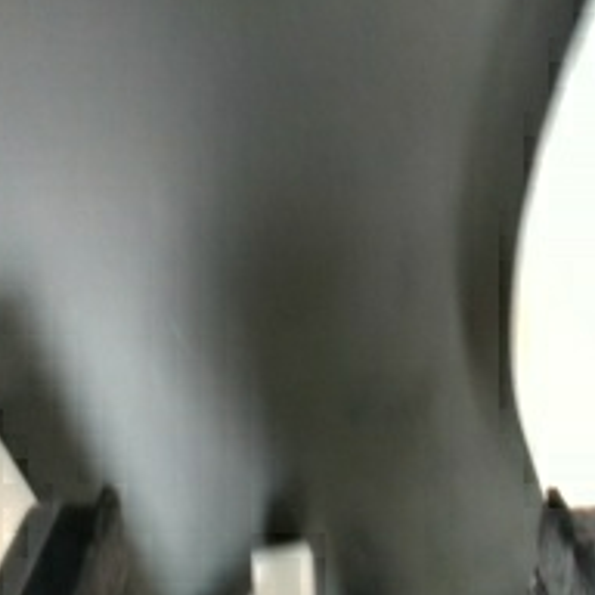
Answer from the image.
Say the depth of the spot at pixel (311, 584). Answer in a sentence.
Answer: That's 16.6 cm.
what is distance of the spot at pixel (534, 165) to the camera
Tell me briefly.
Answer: About 12.9 cm.
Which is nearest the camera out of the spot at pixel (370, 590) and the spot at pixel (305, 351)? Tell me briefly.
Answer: The spot at pixel (305, 351), it seems.
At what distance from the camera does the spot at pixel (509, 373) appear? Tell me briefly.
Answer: About 15.8 cm from the camera.
